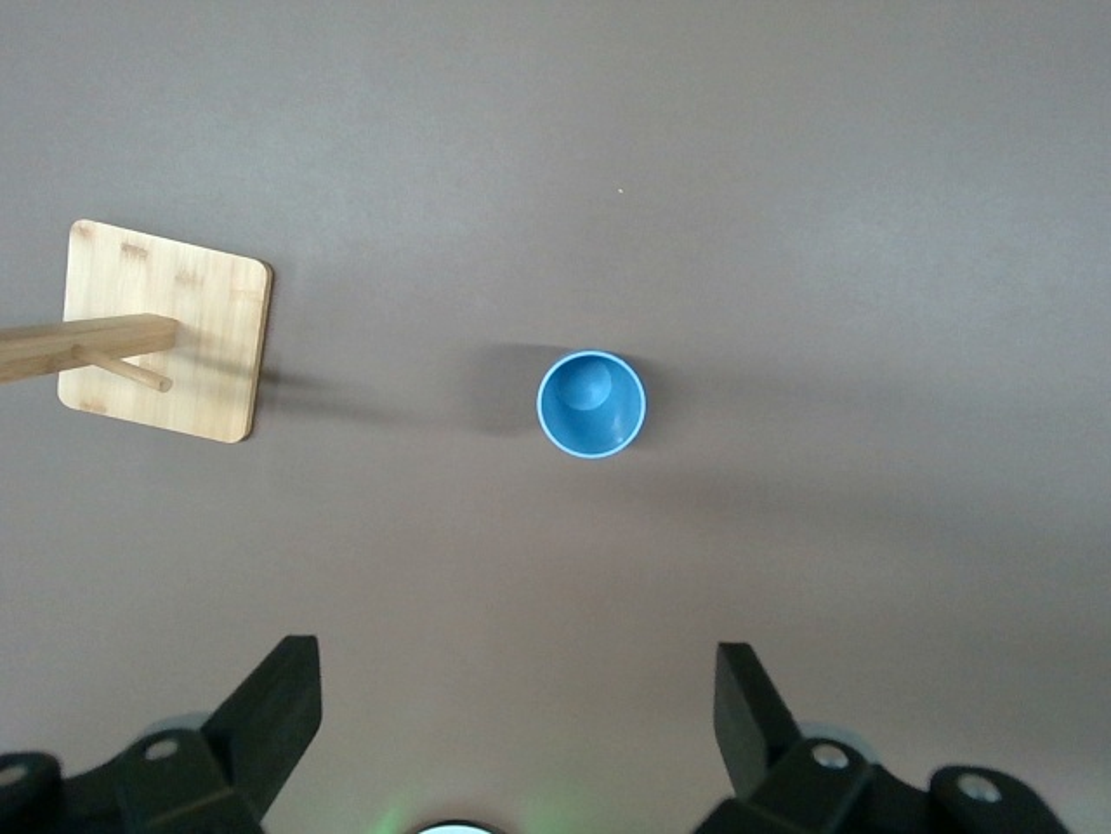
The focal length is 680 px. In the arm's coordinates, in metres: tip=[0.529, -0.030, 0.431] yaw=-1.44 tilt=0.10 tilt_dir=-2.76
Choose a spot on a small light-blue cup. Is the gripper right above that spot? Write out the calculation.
Small light-blue cup: at (592, 403)
Spot straight below the gripper: (537, 405)
Error right in the picture ≈ 0.049 m
Error up in the picture ≈ 0.001 m
Picture right, in the arm's axes = (cos(yaw), sin(yaw)) = (cos(-1.44), sin(-1.44)) = (0.130, -0.991)
Picture up, in the arm's axes = (-sin(yaw), cos(yaw)) = (0.991, 0.130)
Move = error right × picture right + error up × picture up = 0.049 × (0.130, -0.991) + 0.001 × (0.991, 0.130) = (0.007, -0.048) m
Target = tip + move = (0.529, -0.030) + (0.007, -0.048) = (0.536, -0.078) m
Length of the move = √(0.007² + (-0.048)²) = 0.049 m
Lined up (within 0.02 m)? 0.049 ≥ 0.02, so no
